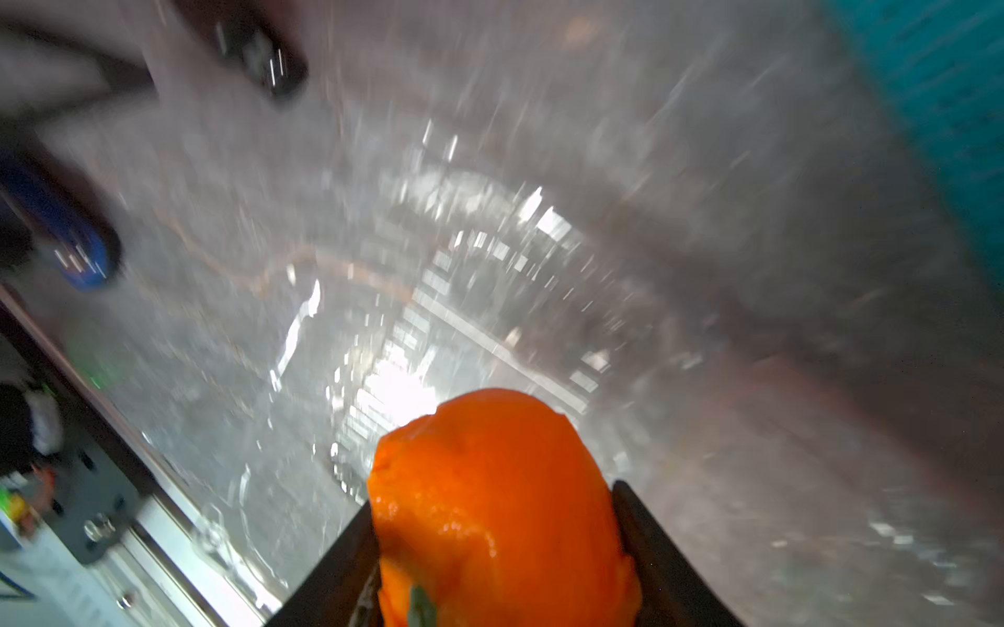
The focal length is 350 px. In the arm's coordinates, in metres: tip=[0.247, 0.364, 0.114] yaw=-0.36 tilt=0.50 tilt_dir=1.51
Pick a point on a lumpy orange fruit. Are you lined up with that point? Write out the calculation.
Lumpy orange fruit: pixel (497, 521)
Where the gripper would land: (498, 508)
Error right in the image ≈ 0.004 m
Error up in the image ≈ 0.014 m, ignoring height (the point only appears below the landing spot because of the viewpoint)
Image right, in the arm's axes = (cos(yaw), sin(yaw)) = (cos(-0.36), sin(-0.36)) = (0.936, -0.352)
Image up, in the arm's axes = (-sin(yaw), cos(yaw)) = (0.352, 0.936)
Move = error right · image right + error up · image up = 0.004 · (0.936, -0.352) + 0.014 · (0.352, 0.936) = (0.009, 0.012) m
Target = tip + move = (0.247, 0.364) + (0.009, 0.012) = (0.256, 0.376) m
Distance to move = √(0.009² + 0.012²) = 0.015 m
Lined up (within 0.02 m)? 0.015 < 0.02, so yes
